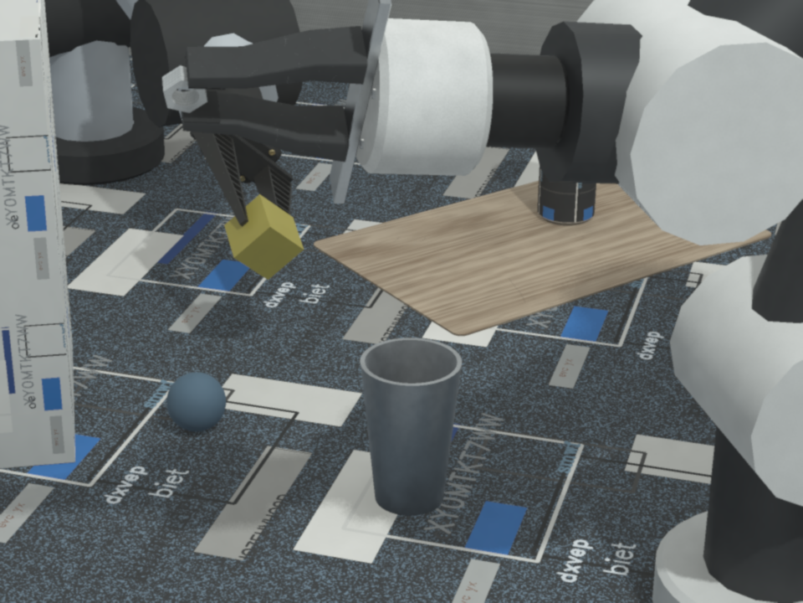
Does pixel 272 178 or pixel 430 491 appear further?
pixel 272 178

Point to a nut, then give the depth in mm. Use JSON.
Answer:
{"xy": [183, 97], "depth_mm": 843}

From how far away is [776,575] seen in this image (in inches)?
40.03

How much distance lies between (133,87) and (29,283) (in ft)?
2.669

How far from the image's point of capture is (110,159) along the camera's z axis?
1.674 meters

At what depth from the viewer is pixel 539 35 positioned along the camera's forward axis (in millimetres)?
1951

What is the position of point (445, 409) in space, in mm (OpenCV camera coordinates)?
(29, 70, 1135)

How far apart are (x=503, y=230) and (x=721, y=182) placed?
0.738 meters

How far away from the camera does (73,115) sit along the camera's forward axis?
1681mm

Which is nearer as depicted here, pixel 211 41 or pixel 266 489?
pixel 266 489

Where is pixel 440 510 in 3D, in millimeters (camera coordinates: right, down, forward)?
(26, 140, 1174)

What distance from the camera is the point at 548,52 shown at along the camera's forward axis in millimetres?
895

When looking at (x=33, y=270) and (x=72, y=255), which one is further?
(x=72, y=255)

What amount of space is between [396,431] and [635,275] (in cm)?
43.8

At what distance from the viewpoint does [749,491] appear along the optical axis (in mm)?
1001

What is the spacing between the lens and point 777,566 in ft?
3.326

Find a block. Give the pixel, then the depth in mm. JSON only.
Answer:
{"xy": [264, 238], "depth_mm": 1286}

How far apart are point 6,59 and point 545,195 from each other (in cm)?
63.2

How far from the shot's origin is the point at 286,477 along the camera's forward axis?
3.968 ft
